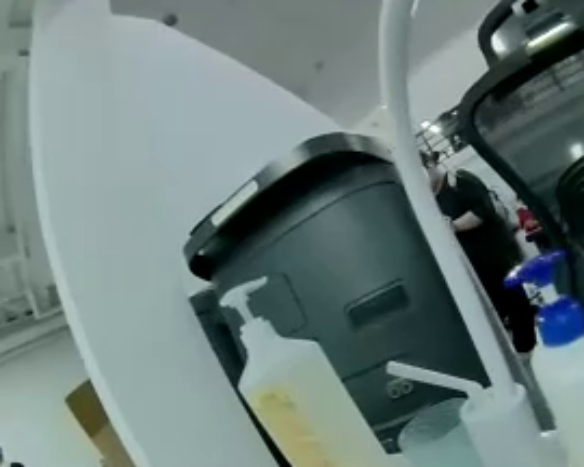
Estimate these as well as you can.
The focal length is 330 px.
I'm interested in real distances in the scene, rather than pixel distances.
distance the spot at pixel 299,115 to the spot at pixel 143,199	265.1cm
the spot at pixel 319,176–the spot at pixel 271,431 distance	45.7cm
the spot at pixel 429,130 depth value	595.0cm
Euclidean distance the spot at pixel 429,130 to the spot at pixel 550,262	653.2cm
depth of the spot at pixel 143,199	87.0cm
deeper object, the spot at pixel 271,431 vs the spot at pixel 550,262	the spot at pixel 271,431
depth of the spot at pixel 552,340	14.2cm
